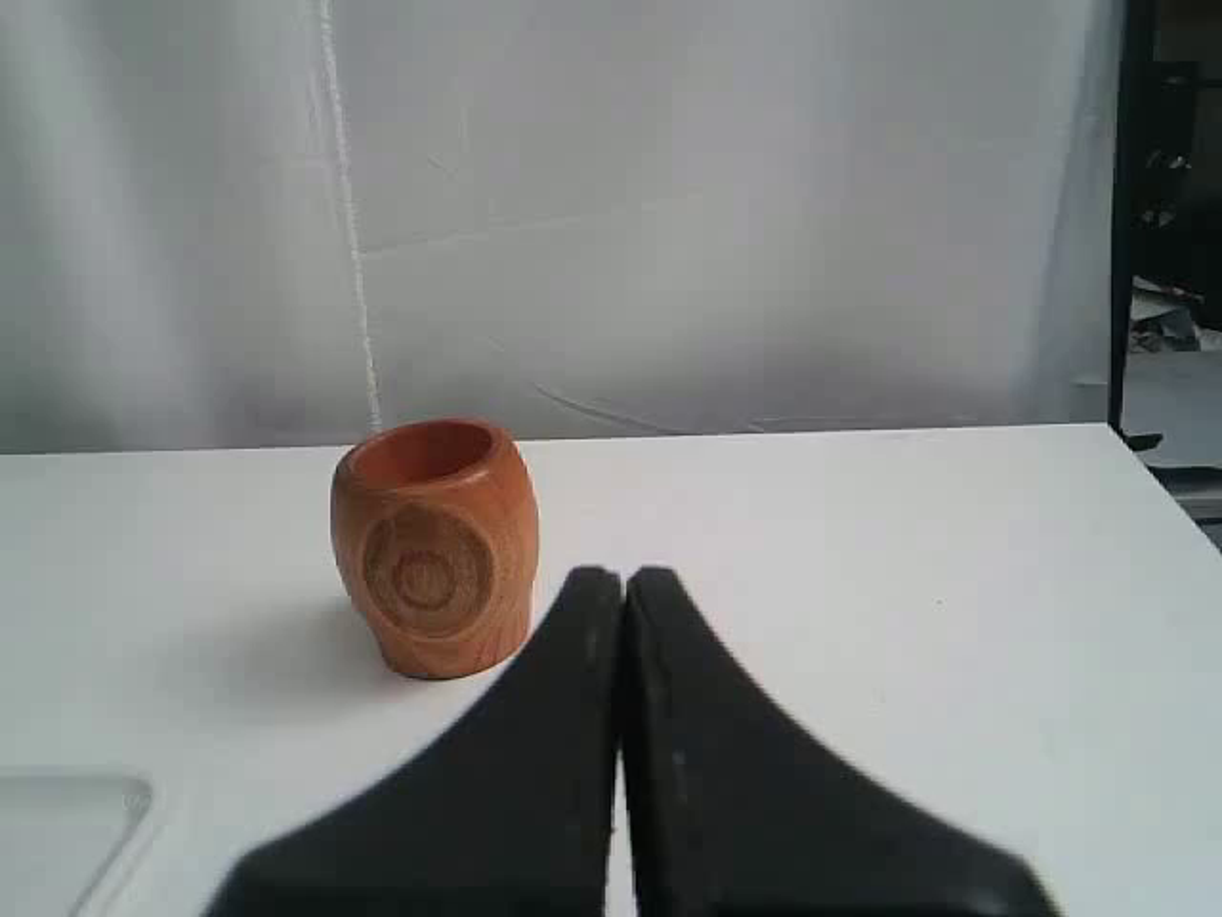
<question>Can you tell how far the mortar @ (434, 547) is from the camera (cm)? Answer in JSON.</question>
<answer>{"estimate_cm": 45.0}</answer>
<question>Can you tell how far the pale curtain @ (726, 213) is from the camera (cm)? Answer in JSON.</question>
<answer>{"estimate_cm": 77.8}</answer>
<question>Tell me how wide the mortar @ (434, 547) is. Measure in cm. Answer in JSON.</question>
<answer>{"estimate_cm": 10.1}</answer>
